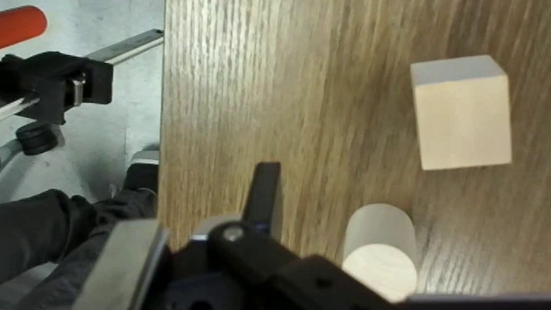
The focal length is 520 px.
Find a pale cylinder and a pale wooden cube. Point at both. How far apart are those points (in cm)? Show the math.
Pale cylinder: pixel (379, 248), depth ≈ 19.6 cm
Pale wooden cube: pixel (460, 85), depth ≈ 16.5 cm
Offset in the image plane ≈ 6.3 cm
Depth offset = 19.6 - 16.5 = 3.1 cm
Total distance = √(offset in the image plane² + depth offset²) = √(6.3² + 3.1²) = 7.0 cm
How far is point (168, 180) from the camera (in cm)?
22.9
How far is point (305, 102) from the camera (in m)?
0.207
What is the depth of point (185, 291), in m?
0.102
